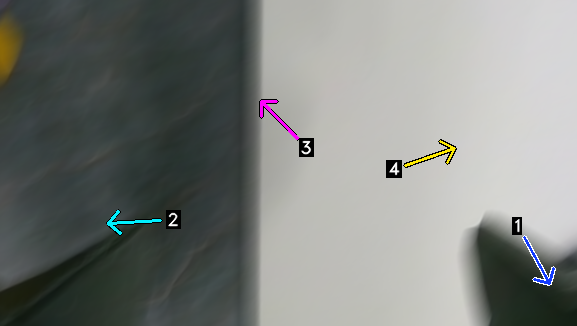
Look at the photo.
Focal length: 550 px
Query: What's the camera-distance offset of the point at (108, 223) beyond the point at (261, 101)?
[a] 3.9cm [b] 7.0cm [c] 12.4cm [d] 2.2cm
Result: c
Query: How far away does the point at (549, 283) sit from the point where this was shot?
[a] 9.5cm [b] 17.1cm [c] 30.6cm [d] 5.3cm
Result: a
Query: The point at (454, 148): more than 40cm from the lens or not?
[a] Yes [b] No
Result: b
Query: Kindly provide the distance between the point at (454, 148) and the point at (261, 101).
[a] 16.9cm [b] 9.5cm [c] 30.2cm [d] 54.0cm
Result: b
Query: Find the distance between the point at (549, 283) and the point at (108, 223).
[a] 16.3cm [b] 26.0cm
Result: b
